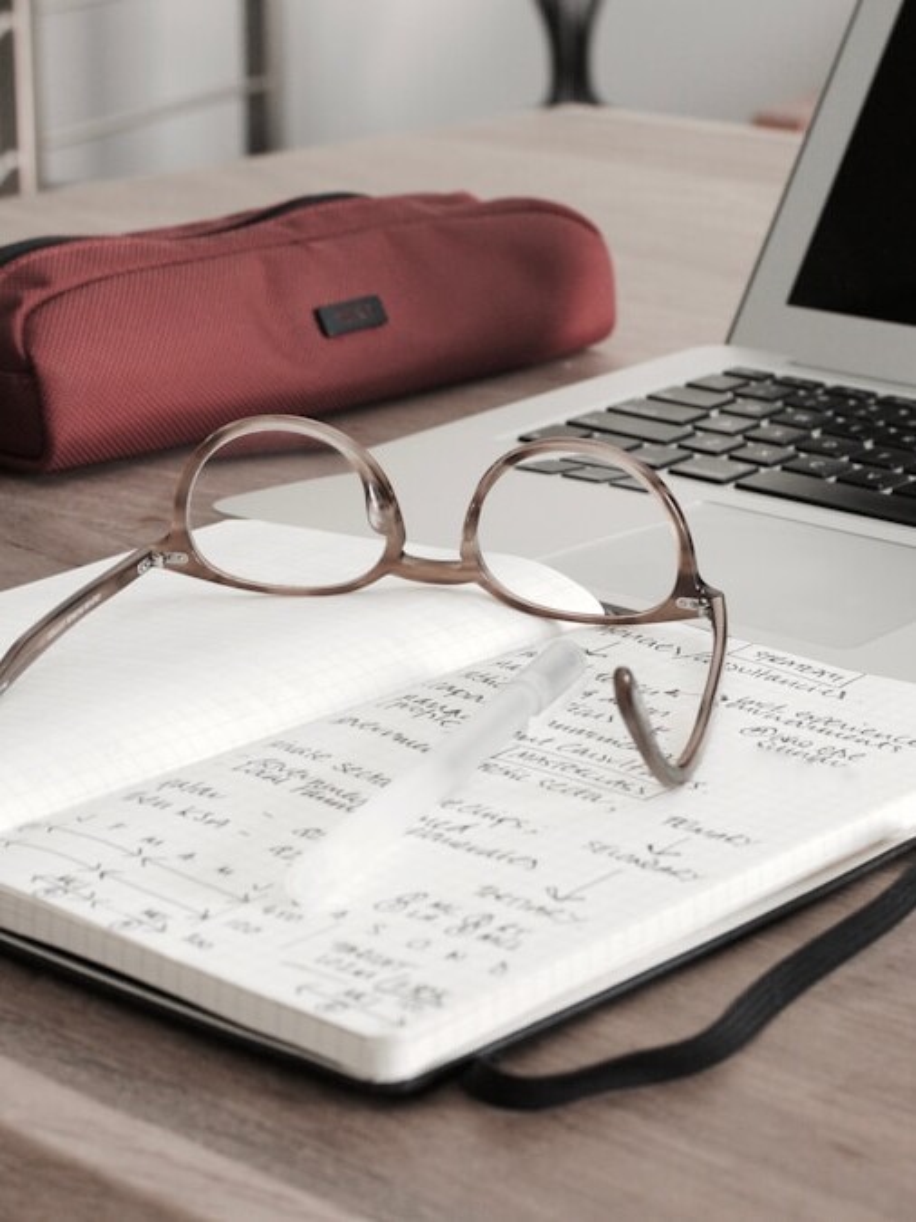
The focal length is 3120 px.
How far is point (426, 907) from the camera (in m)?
0.630
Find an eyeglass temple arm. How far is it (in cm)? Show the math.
Position in the image: (703, 714)
Edges: (648, 768), (721, 594)
Size in the image = sqrt((721 - 648)**2 + (768 - 594)**2) = 189 px
True size ~ 4.1 cm
Depth = focal length * true size / size in the image = 3120 * 4.1 / 189 = 67.7 cm
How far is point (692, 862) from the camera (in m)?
0.649
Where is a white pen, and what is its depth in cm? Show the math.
Position in the image: (431, 777)
Edges: (294, 897), (580, 650)
Size in the image = sqrt((580 - 294)**2 + (897 - 650)**2) = 378 px
True size ~ 8.1 cm
Depth = focal length * true size / size in the image = 3120 * 8.1 / 378 = 66.9 cm
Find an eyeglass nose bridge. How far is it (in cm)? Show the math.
Position in the image: (437, 569)
Edges: (393, 565), (480, 574)
Size in the image = sqrt((480 - 393)**2 + (574 - 565)**2) = 87 px
True size ~ 2.2 cm
Depth = focal length * true size / size in the image = 3120 * 2.2 / 87 = 78.9 cm
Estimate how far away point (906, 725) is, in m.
0.718
